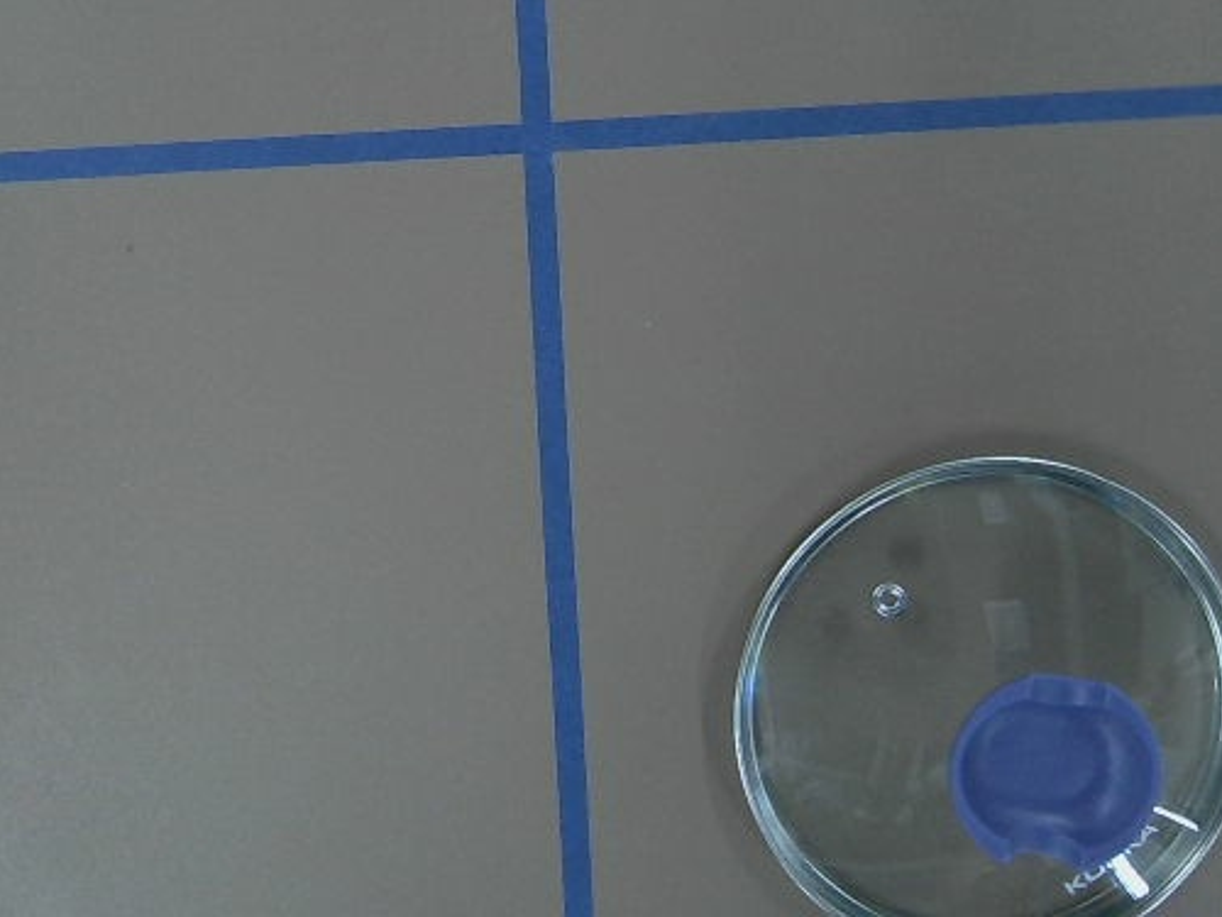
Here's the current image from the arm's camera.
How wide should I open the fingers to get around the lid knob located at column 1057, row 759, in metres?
0.061 metres, roughly.
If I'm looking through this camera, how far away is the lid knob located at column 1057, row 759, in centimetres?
The depth is 33.5 centimetres.
